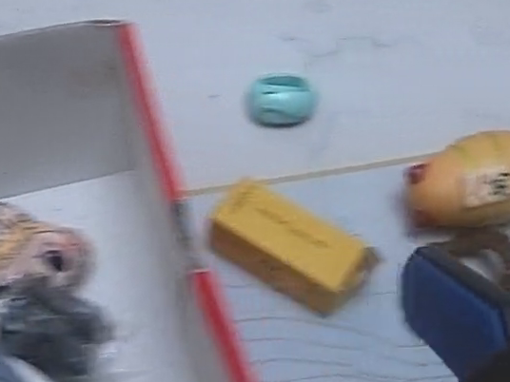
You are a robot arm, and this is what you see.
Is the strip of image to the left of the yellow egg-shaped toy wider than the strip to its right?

yes

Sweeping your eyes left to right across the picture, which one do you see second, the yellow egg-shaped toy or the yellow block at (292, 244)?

the yellow egg-shaped toy

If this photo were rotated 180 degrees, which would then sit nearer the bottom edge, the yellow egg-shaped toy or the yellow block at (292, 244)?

the yellow egg-shaped toy

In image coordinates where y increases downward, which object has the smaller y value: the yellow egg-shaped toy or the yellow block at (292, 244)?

the yellow egg-shaped toy

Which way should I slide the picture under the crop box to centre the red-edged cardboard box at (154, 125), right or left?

right

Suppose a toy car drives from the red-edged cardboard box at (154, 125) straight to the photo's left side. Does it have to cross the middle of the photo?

no

